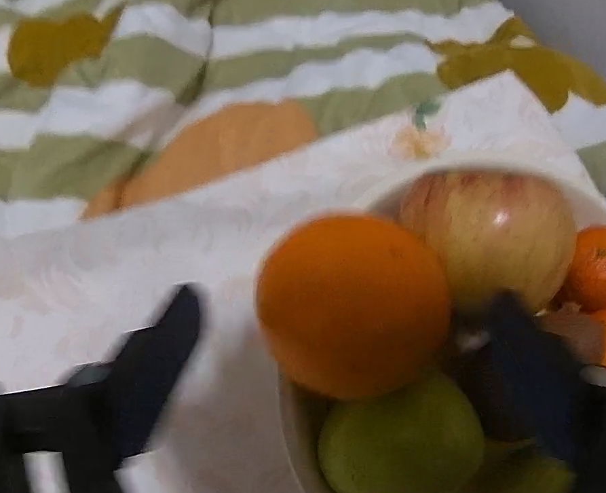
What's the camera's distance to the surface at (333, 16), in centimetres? It's about 52.1 centimetres away.
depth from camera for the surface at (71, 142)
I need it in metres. Roughly 0.346 metres from the viewpoint.
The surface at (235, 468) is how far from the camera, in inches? About 6.0 inches from the camera.
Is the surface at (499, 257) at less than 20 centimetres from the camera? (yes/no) yes
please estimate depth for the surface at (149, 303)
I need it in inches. 6.9 inches or so.
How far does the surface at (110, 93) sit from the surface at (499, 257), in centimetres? Roughly 38.5 centimetres in a straight line.
